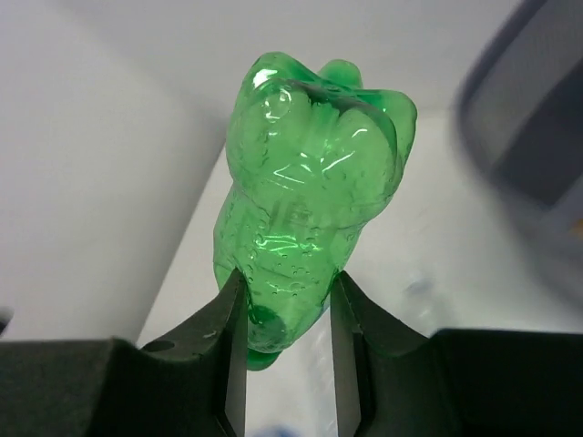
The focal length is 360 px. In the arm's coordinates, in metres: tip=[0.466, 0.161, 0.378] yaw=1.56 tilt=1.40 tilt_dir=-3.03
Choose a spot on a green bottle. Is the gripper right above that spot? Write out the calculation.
Green bottle: pixel (310, 191)
Where the gripper would land: (291, 277)
Offset right in the picture ≈ 0.035 m
Offset up in the picture ≈ 0.007 m
Picture right, in the arm's axes = (cos(yaw), sin(yaw)) = (cos(1.56), sin(1.56)) = (0.011, 1.000)
Picture up, in the arm's axes = (-sin(yaw), cos(yaw)) = (-1.000, 0.011)
Move = offset right · picture right + offset up · picture up = 0.035 · (0.011, 1.000) + 0.007 · (-1.000, 0.011) = (-0.007, 0.035) m
Target = tip + move = (0.466, 0.161) + (-0.007, 0.035) = (0.459, 0.196) m
Length of the move = √((-0.007)² + 0.035²) = 0.036 m
Lined up (within 0.02 m)? 0.036 ≥ 0.02, so no
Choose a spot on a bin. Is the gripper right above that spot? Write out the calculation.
Bin: pixel (537, 137)
Where the gripper would land: (291, 277)
Offset right in the picture ≈ 0.129 m
Offset up in the picture ≈ 0.169 m
Picture right, in the arm's axes = (cos(yaw), sin(yaw)) = (cos(1.56), sin(1.56)) = (0.011, 1.000)
Picture up, in the arm's axes = (-sin(yaw), cos(yaw)) = (-1.000, 0.011)
Move = offset right · picture right + offset up · picture up = 0.129 · (0.011, 1.000) + 0.169 · (-1.000, 0.011) = (-0.168, 0.131) m
Target = tip + move = (0.466, 0.161) + (-0.168, 0.131) = (0.298, 0.292) m
Length of the move = √((-0.168)² + 0.131²) = 0.213 m
Lined up (within 0.02 m)? 0.213 ≥ 0.02, so no
